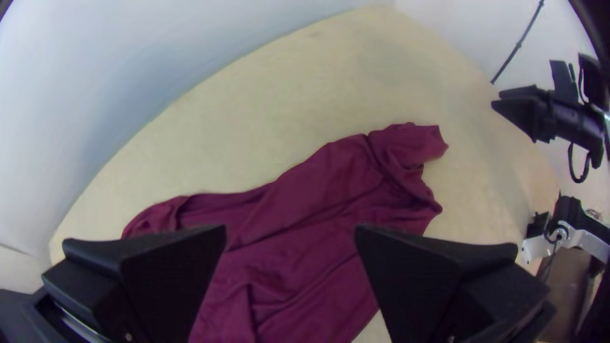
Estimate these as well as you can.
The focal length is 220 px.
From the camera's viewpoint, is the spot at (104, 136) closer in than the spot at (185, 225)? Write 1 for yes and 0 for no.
0
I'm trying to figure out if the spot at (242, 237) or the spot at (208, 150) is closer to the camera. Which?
the spot at (242, 237)
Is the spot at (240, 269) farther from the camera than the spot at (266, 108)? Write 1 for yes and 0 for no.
0
